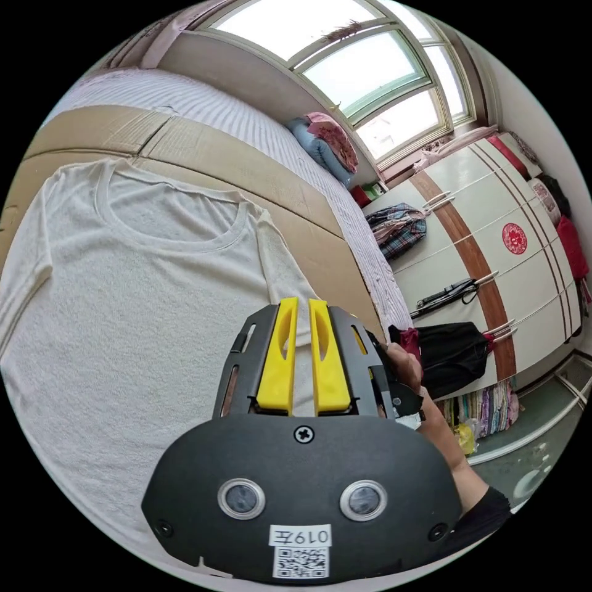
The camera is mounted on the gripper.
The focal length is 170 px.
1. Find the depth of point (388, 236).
Approx. 1.89 metres.
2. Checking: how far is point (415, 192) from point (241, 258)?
Approx. 2.70 metres.
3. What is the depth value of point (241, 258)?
Approx. 0.29 metres.
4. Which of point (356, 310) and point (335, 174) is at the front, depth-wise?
Point (356, 310).
